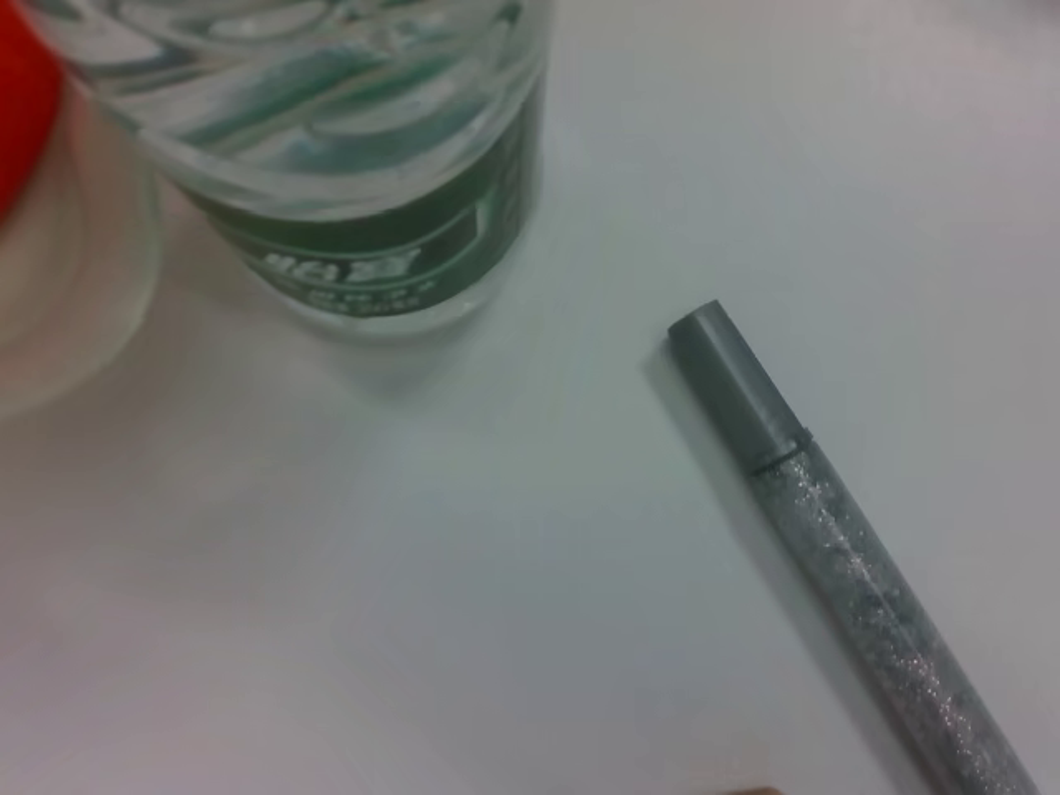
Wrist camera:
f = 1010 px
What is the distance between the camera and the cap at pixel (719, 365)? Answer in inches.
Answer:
~7.6 in
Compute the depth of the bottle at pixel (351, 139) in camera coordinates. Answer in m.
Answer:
~0.109 m
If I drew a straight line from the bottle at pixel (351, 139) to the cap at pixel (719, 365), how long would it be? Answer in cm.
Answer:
~10.3 cm
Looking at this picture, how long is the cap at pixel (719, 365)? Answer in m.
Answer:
~0.032 m
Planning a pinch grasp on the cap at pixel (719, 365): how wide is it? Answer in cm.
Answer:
~1.3 cm
